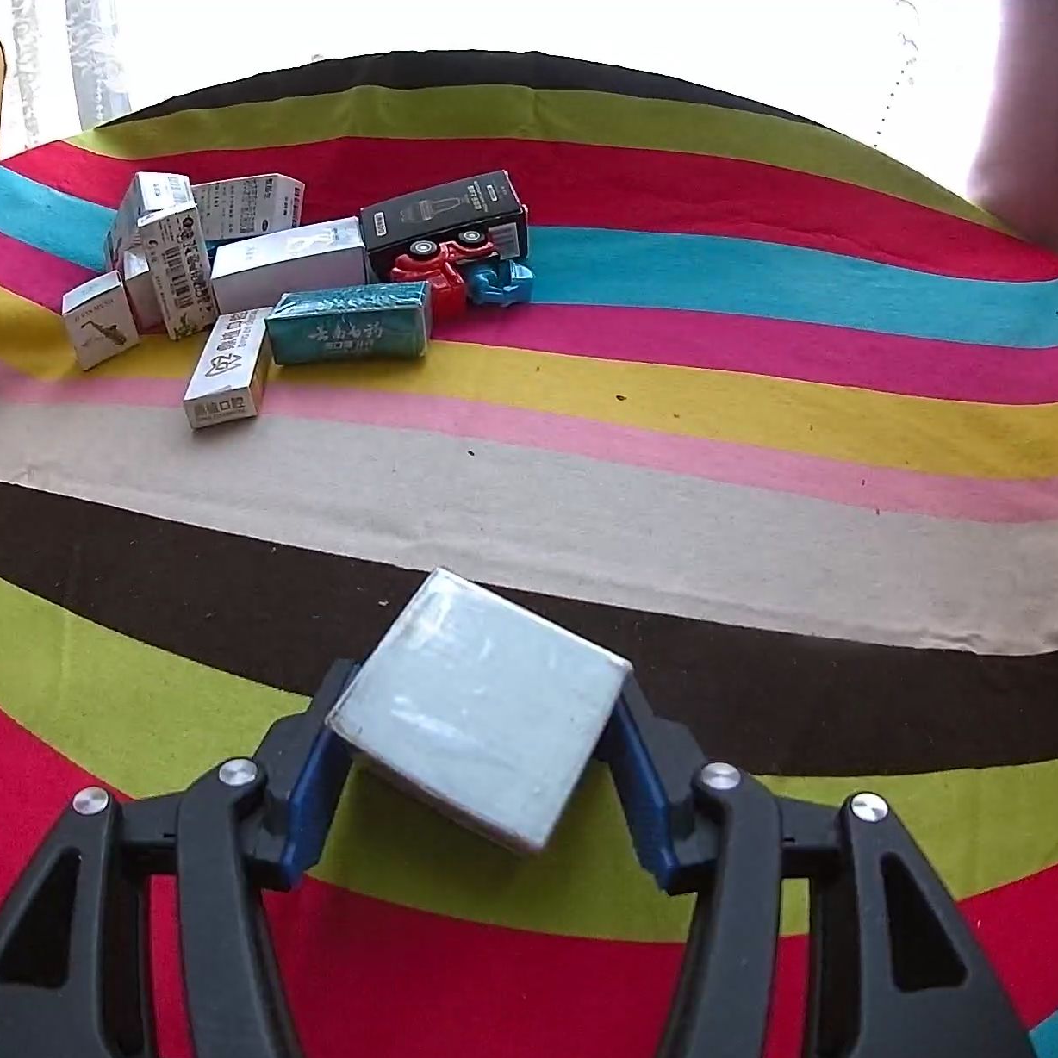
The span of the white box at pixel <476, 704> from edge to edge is 4 centimeters.
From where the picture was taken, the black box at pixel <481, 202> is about 22 centimeters away.
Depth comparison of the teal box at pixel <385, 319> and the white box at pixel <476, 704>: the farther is the teal box.
